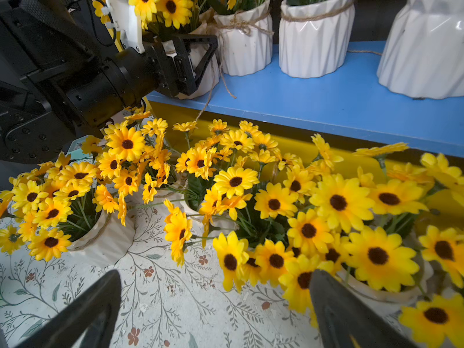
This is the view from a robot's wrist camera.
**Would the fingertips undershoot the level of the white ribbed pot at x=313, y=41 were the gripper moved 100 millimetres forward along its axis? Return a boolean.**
true

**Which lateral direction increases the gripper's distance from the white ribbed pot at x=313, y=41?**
left

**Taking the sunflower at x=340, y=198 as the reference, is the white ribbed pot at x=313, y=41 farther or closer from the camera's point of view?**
farther

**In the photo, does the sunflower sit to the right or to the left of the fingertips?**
right

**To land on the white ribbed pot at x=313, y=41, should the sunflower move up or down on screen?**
up

